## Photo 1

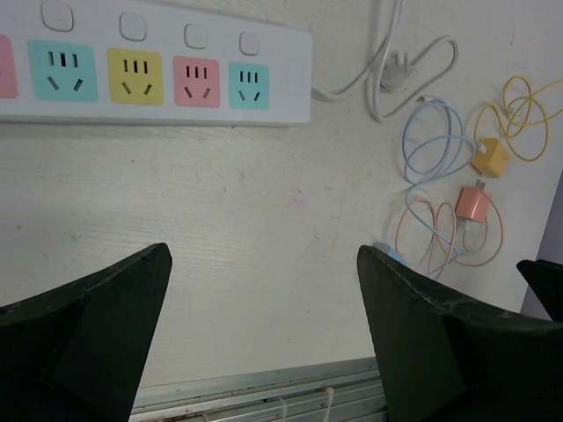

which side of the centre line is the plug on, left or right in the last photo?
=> right
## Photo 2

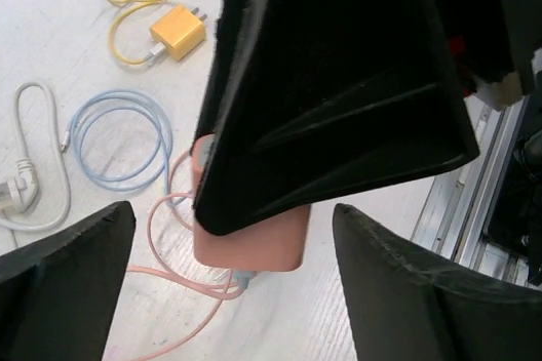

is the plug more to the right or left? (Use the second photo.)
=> left
